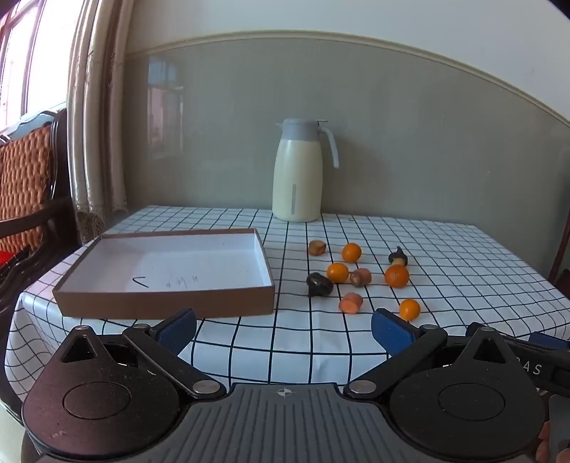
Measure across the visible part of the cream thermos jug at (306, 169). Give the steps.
Actual span ≈ 26.2 cm
Opposite edges: (302, 222), (310, 119)
Span in the image = √((310 - 302)² + (222 - 119)²) = 103 px
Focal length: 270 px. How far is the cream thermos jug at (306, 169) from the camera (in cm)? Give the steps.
Depth = focal length × actual span / span in the image = 270 × 26.2 / 103 = 68.7 cm
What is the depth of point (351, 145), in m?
0.715
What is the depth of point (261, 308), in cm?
34.0
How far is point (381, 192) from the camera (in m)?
0.759
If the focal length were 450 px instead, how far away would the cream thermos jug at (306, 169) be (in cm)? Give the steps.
Depth = focal length × actual span / span in the image = 450 × 26.2 / 103 = 114.5 cm
